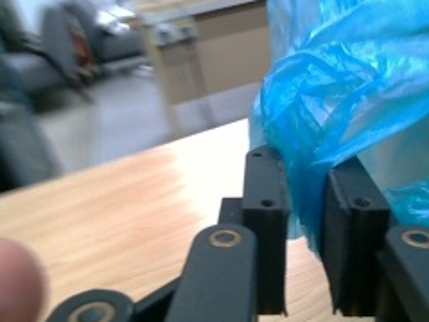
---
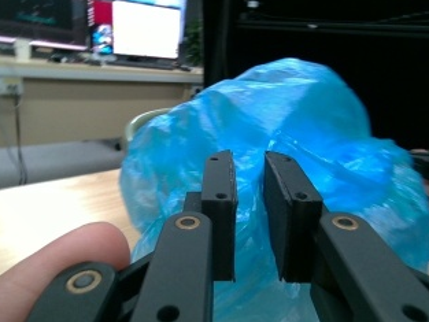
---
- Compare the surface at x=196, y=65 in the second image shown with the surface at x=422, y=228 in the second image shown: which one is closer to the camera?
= surface at x=422, y=228 in the second image shown
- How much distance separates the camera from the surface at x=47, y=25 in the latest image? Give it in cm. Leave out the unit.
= 177.7
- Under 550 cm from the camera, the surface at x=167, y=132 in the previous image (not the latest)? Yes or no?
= Yes.
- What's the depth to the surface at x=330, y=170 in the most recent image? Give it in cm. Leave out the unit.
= 14.7
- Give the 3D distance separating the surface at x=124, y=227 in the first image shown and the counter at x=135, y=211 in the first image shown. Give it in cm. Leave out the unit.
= 2.7
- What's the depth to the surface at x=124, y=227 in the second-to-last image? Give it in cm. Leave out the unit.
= 41.1
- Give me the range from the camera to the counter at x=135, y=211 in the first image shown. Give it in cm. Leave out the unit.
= 43.3
